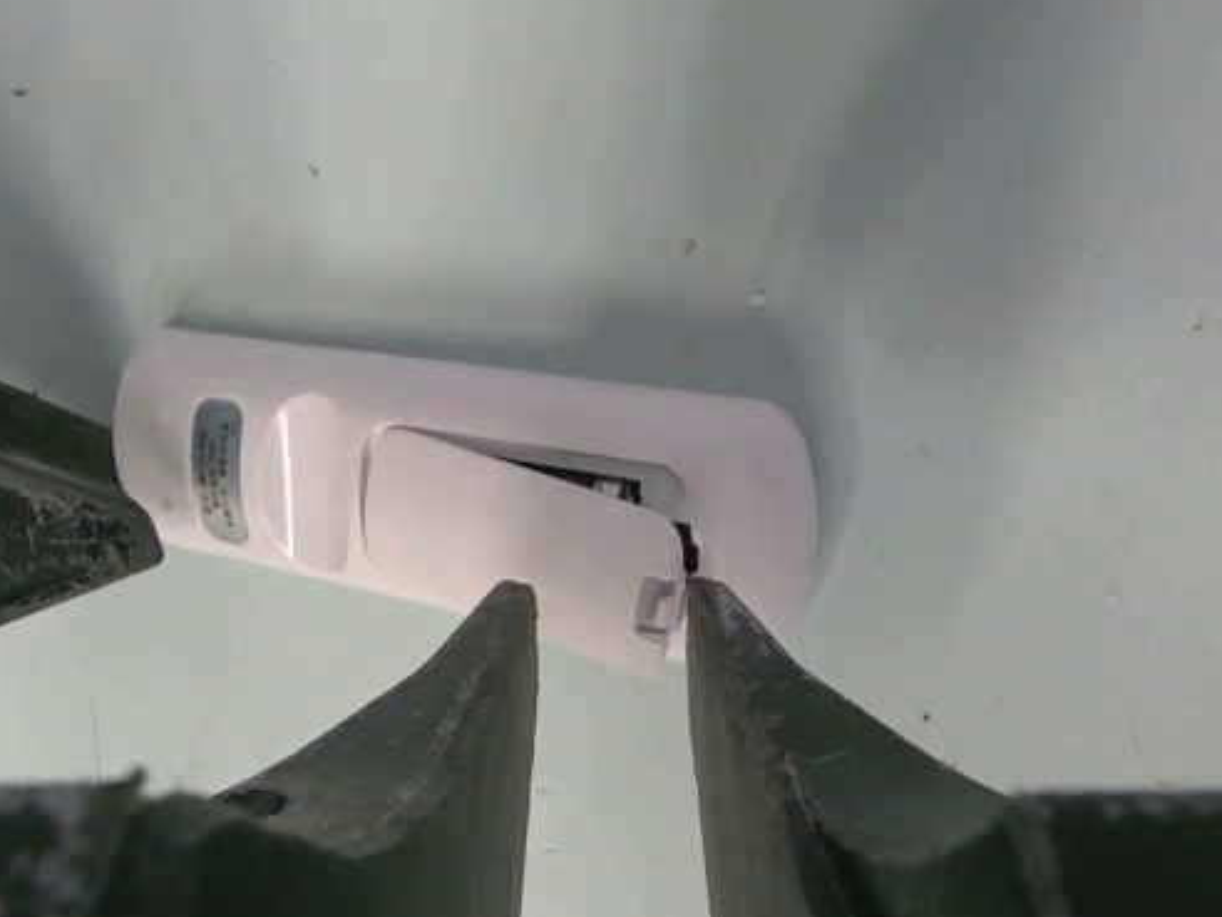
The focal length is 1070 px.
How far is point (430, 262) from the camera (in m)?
0.197
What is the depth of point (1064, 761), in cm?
17.0
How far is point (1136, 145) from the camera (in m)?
0.147
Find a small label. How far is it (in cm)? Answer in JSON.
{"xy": [214, 441], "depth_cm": 19.9}
